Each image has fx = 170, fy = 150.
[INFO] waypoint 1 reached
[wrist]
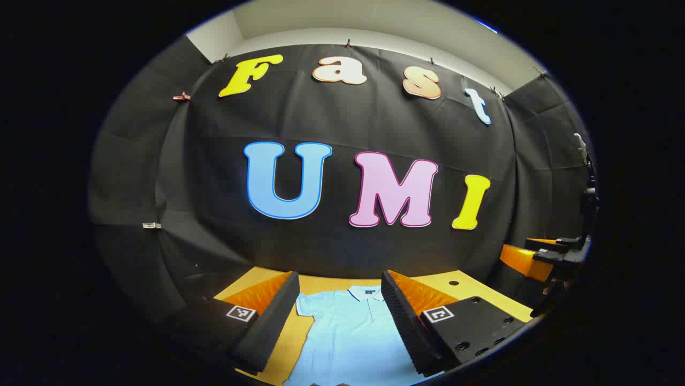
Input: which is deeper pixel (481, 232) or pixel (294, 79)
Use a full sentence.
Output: Measured from the camera, the farther of pixel (481, 232) and pixel (294, 79) is pixel (481, 232).
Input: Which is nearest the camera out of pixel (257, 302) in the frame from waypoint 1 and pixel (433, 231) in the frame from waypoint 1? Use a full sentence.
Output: Looking at pixel (257, 302) in the frame from waypoint 1 and pixel (433, 231) in the frame from waypoint 1, the camera sits closer to pixel (257, 302) in the frame from waypoint 1.
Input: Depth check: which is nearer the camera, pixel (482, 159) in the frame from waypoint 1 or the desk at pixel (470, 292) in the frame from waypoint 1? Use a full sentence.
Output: Between the desk at pixel (470, 292) in the frame from waypoint 1 and pixel (482, 159) in the frame from waypoint 1, the nearer to the camera turns out to be the desk at pixel (470, 292) in the frame from waypoint 1.
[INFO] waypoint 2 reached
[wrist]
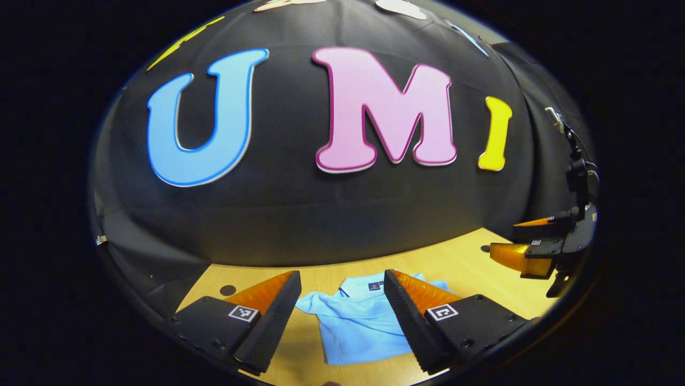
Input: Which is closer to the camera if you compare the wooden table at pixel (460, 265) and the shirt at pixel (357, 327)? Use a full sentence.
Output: Looking at the wooden table at pixel (460, 265) and the shirt at pixel (357, 327), what sits nearer the lens is the shirt.
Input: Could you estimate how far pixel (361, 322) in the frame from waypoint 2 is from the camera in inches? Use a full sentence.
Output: Pixel (361, 322) in the frame from waypoint 2 has a depth from the camera of 10.2 in.
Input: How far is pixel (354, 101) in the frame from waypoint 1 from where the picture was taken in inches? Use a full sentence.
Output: The z-distance from the camera to pixel (354, 101) in the frame from waypoint 1 is 22.7 in.
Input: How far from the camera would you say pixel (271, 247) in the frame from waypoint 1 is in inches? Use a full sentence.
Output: Pixel (271, 247) in the frame from waypoint 1 lies at roughly 25.3 in from the camera.
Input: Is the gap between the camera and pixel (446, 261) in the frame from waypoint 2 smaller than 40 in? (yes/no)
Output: yes
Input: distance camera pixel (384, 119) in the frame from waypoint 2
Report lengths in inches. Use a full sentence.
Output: Pixel (384, 119) in the frame from waypoint 2 is at a depth of 11.2 in.
